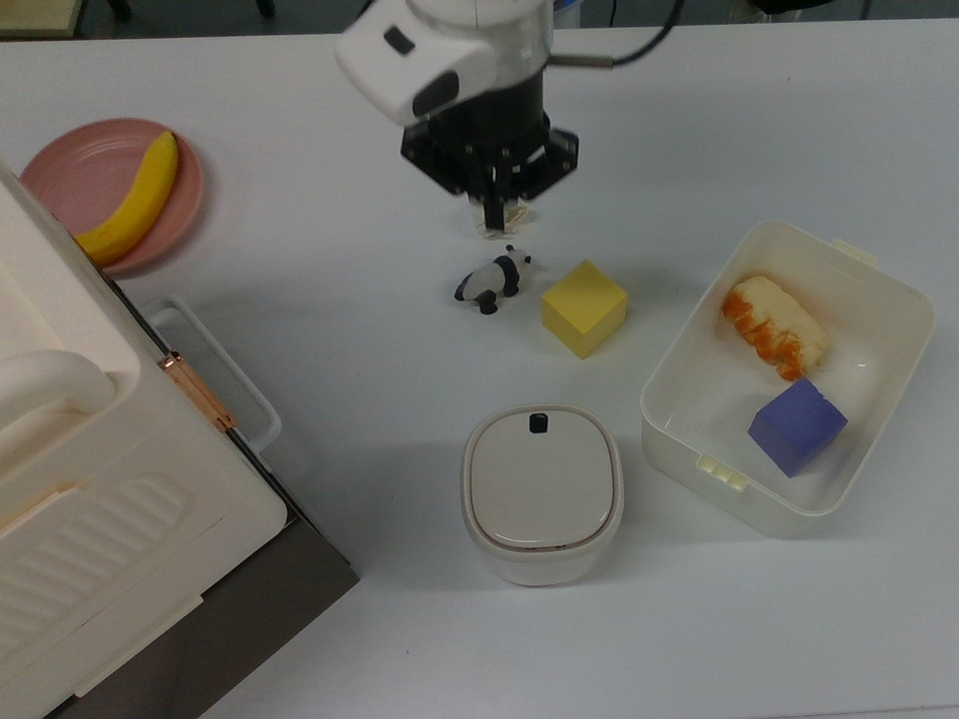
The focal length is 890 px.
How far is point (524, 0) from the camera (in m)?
0.489
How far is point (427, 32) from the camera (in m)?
0.499
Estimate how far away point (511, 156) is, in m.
0.618
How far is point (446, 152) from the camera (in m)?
0.654
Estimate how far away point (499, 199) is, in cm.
67.2
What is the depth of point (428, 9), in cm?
49.3
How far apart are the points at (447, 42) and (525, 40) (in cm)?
4.6
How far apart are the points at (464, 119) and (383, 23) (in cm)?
7.9
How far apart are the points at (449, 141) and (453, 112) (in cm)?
5.7
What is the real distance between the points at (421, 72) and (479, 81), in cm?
3.8
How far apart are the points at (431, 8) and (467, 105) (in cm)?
7.6
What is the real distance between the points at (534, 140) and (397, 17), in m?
0.136
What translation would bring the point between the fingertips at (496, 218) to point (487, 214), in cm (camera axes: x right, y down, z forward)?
-0.5, 0.0, -2.1
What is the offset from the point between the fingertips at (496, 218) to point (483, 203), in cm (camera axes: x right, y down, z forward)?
-0.6, -0.6, -3.4
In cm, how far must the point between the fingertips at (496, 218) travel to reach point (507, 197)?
4.7
